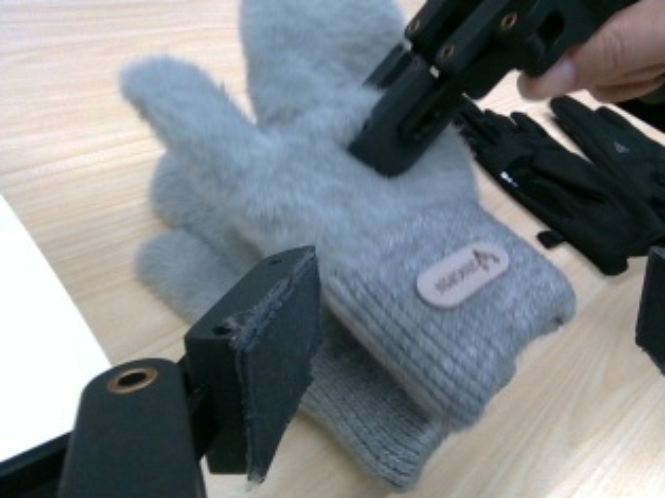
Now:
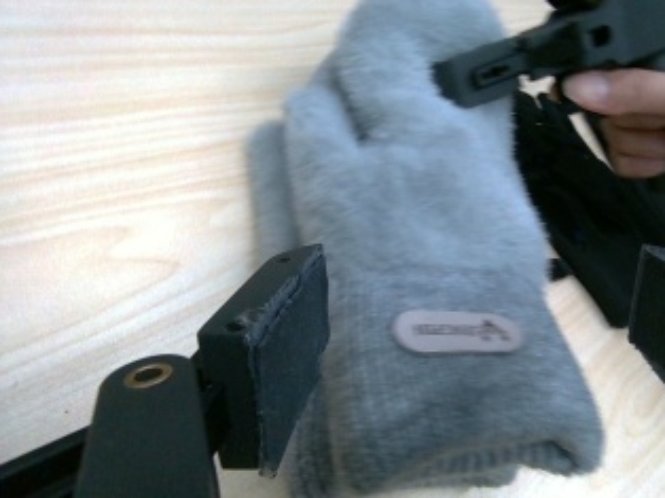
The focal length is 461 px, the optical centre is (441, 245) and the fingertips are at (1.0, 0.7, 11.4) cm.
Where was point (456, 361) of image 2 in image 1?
[480, 297]
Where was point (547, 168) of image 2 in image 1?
[529, 166]
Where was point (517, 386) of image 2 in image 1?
[528, 293]
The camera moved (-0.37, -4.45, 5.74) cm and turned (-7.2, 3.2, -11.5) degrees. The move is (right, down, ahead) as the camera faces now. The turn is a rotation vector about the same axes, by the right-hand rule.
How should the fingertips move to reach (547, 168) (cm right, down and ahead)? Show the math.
Match in image 1: (529, 166)
Lens distortion: small
Without the rotation = (529, 166) rotated by (7.2, -3.2, 11.5) degrees = (525, 123)
Parallax in y = 123 − 168 = -45 px
Pixels from centre = 123 − 245 = -122 px
Depth = (focal length × move down − pixels from centre × move ahead) ÷ parallax = (461 × (-4.45) − (-122) × 5.74) ÷ (-45) = (-2051.45 − (-700.28)) ÷ (-45) = -1351.17 ÷ (-45) = 30.0 cm
Right of the camera = (x − centre x) × depth ÷ focal length = (547 − 441) × 30.0 ÷ 461 = 6.9 cm
Down from the camera = (y − centre y) × depth ÷ focal length = (168 − 245) × 30.0 ÷ 461 = -5.0 cm
Offset = (right, down, depth) − fingertips = (6.9, -5.0, 30.0) − (1.0, 0.7, 11.4) = (5.9, -5.7, 18.6) cm
Would the fingertips close on that exact spot? no
